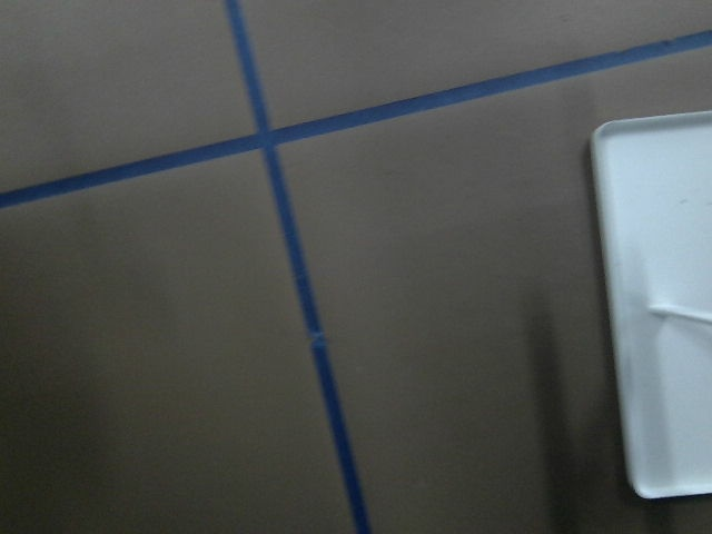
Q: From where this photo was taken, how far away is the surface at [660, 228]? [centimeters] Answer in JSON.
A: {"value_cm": 33.2}
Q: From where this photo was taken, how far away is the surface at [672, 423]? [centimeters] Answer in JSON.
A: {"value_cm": 33.5}
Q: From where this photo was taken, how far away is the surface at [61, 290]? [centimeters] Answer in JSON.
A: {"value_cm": 34.7}
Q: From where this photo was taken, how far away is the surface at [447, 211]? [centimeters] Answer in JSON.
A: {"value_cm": 33.7}
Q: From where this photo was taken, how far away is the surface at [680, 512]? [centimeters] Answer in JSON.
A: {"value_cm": 33.9}
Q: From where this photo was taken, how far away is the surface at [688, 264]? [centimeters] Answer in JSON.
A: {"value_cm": 33.2}
